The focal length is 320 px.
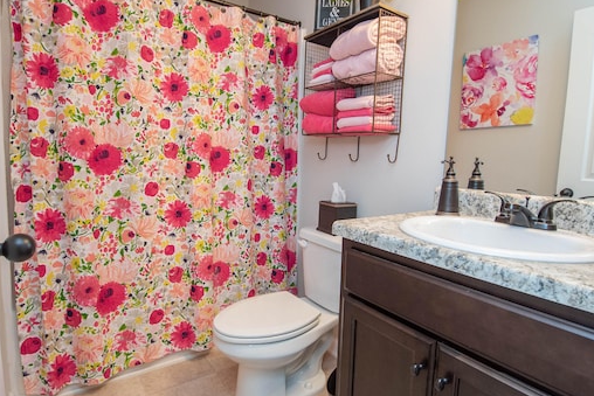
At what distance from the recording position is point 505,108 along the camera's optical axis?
3.75 feet

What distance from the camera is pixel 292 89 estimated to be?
201 cm

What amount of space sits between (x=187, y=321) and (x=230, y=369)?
0.34m

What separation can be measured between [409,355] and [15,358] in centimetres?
165

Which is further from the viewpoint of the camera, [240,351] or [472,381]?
[240,351]

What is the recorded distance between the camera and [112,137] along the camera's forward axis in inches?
57.8

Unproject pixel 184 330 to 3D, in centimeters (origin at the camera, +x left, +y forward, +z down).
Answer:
(62, 179, 72)

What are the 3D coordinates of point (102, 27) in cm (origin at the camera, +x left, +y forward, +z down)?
(90, 140, -79)

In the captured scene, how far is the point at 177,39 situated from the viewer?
157 centimetres

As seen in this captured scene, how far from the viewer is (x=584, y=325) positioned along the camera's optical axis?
59 cm

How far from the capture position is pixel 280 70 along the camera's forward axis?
1.98 metres

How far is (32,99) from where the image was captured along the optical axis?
4.21 ft

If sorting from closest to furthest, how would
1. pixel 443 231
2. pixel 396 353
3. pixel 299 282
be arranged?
pixel 396 353 < pixel 443 231 < pixel 299 282

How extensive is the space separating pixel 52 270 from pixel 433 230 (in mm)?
1577

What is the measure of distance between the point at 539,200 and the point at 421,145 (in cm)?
49

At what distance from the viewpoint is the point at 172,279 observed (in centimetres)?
171

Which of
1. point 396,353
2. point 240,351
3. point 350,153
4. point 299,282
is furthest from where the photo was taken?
point 299,282

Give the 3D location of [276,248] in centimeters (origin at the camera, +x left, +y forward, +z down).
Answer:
(14, 210, 32)

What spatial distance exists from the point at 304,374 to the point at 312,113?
1335 millimetres

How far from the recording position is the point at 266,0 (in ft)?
7.63

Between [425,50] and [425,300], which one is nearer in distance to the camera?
[425,300]

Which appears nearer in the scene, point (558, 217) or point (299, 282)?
point (558, 217)

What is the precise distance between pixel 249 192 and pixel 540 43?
1.45m
